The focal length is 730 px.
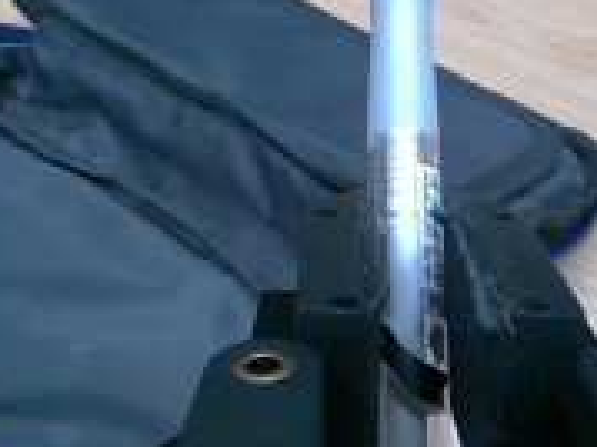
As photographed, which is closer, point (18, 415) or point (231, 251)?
point (18, 415)

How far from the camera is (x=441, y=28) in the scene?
30.9 centimetres

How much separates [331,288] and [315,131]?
0.470 ft

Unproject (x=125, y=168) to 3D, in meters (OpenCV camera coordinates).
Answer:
(-0.058, -0.019, 0.250)

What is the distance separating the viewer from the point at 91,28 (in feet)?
0.81

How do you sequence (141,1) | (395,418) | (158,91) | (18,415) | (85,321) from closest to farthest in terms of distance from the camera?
(395,418) < (18,415) < (85,321) < (158,91) < (141,1)

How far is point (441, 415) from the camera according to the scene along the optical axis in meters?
0.09

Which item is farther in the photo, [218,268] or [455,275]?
[218,268]

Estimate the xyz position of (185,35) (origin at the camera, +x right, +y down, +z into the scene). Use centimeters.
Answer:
(-4.0, -6.7, 26.2)

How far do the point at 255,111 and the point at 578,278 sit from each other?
11.6cm

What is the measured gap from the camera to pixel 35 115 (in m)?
0.27

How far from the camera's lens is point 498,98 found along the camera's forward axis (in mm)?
258

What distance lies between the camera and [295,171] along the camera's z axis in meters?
0.21

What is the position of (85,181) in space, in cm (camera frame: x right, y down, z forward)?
(-7.1, -1.4, 24.7)

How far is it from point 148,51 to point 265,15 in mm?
64

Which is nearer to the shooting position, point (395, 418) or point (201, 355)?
point (395, 418)

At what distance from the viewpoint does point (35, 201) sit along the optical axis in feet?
0.79

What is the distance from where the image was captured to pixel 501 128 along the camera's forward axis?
9.30 inches

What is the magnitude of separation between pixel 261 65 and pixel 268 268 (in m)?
0.07

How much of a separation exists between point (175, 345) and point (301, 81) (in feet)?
0.32

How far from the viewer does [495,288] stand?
8.0 cm

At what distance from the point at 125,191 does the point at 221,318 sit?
0.06 meters

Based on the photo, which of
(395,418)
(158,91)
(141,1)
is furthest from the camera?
(141,1)
